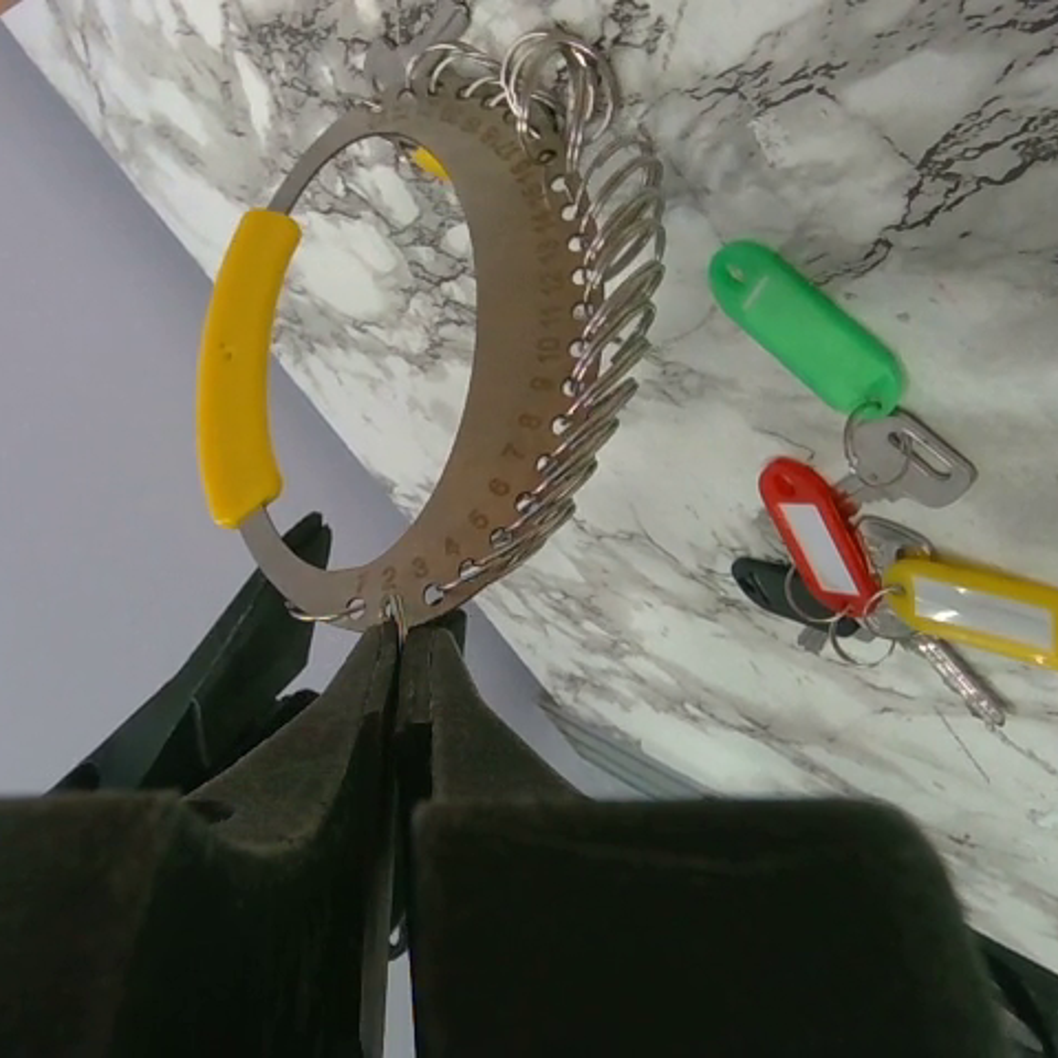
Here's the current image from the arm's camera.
> To centre the green-tagged key seen at column 768, row 298 in the shot, which way should the camera pan, right or left?
right
> In a horizontally flipped copy of this photo, which side would the yellow tag seen at column 1032, row 622 be on compared with the green-tagged key seen at column 768, row 298, right or left?
left
> If a banner gradually covered the image from the top down, which of the yellow tag seen at column 1032, row 622 or the green-tagged key seen at column 768, row 298 would be hidden first?
the green-tagged key
> If this image were projected onto a see-through screen, is the red-tagged key seen at column 803, row 501 on the right or left for viewers behind the screen?
left
> To put a marker next to the red-tagged key seen at column 803, row 501 on the side nearest the yellow tag seen at column 1032, row 622, should it go on the left or right of the red-tagged key seen at column 803, row 501 in the photo?
right
